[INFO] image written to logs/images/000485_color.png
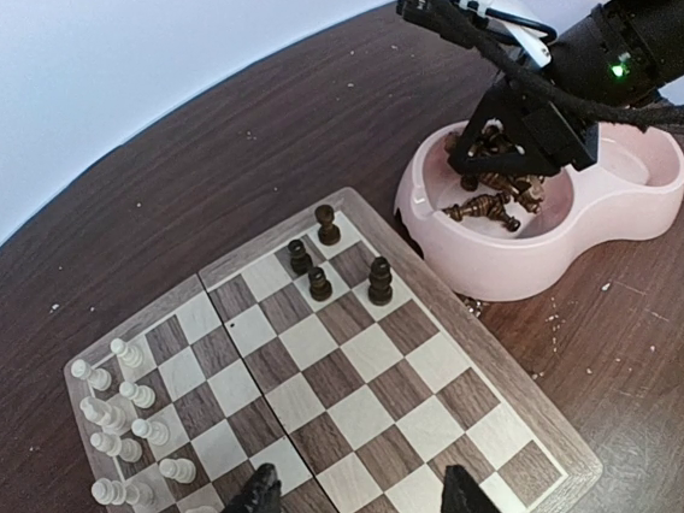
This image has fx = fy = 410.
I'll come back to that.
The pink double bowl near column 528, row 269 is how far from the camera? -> 0.26 m
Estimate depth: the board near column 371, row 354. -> 0.25 m
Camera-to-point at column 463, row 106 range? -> 0.42 m
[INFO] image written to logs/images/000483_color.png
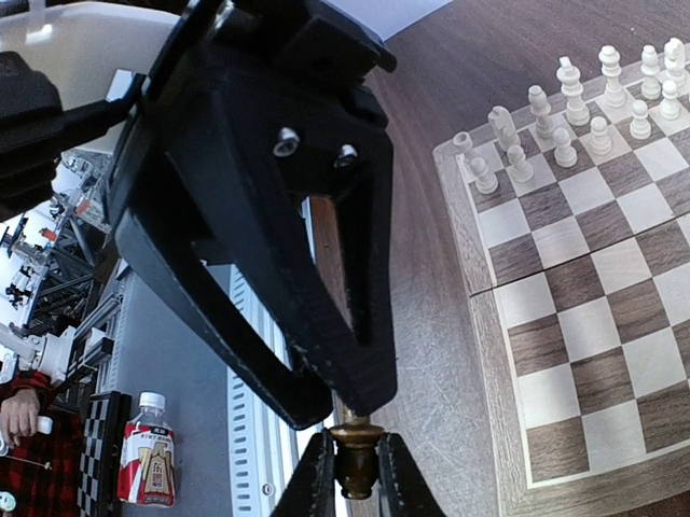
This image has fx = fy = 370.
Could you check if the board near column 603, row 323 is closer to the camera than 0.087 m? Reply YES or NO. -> NO
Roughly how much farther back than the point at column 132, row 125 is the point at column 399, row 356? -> 0.17 m
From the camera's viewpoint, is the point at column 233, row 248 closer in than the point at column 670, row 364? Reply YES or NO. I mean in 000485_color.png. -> NO
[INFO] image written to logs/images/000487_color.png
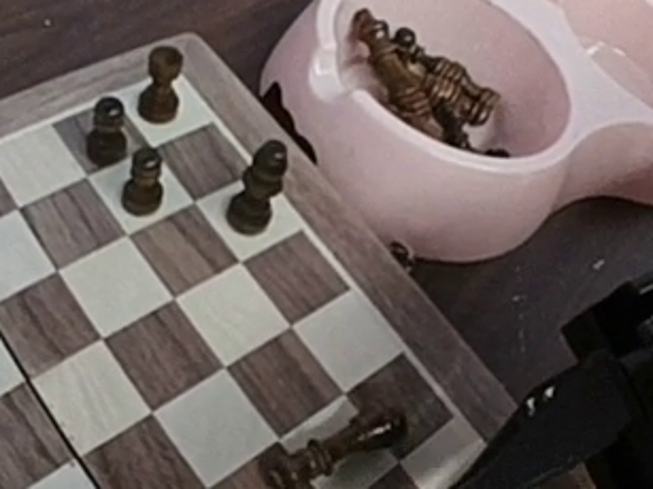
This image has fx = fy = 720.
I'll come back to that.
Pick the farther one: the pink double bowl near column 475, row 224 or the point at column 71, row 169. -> The pink double bowl near column 475, row 224
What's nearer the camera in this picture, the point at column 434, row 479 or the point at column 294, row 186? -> The point at column 434, row 479
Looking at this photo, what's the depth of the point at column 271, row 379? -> 0.24 m
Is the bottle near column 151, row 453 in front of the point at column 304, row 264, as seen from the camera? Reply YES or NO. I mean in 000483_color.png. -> NO
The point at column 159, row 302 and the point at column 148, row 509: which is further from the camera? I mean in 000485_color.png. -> The point at column 159, row 302
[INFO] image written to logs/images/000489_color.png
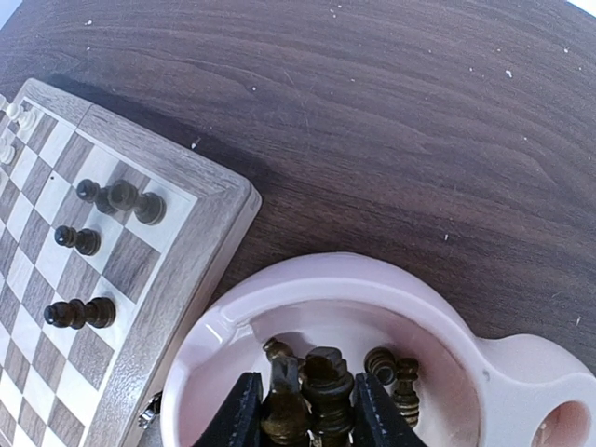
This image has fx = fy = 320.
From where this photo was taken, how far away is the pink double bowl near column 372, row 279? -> 0.11 m
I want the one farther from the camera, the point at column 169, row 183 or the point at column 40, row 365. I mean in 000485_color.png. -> The point at column 169, row 183
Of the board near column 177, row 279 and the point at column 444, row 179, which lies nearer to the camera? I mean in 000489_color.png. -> The board near column 177, row 279
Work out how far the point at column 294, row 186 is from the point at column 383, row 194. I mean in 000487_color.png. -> 0.04 m
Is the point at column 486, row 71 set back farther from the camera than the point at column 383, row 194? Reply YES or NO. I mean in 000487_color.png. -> YES
